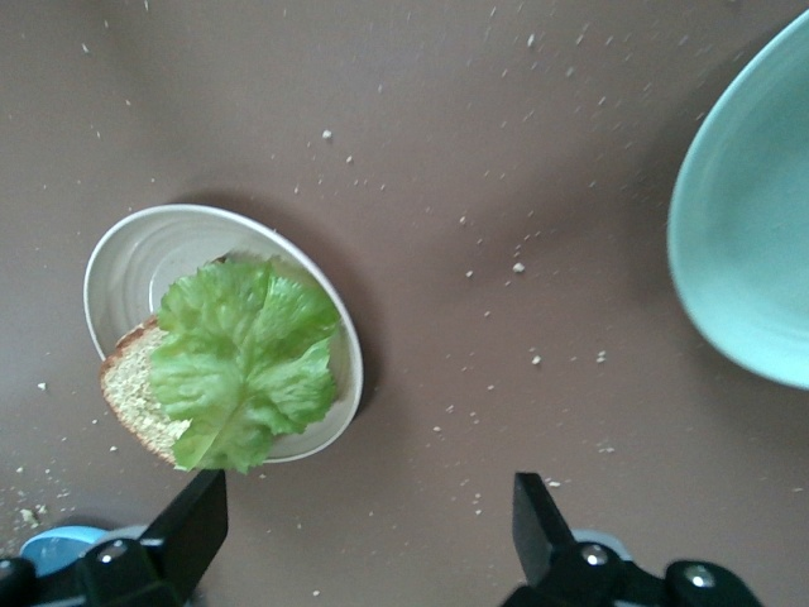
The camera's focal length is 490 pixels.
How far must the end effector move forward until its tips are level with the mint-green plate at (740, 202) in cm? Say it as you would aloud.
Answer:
eight centimetres
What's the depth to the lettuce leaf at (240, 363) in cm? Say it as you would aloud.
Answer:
thirty centimetres
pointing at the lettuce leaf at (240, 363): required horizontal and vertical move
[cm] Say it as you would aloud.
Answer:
left: nine centimetres, up: one centimetre
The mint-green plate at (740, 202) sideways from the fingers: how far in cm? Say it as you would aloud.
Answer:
right: seventeen centimetres
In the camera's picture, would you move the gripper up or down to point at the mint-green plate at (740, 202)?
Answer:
up
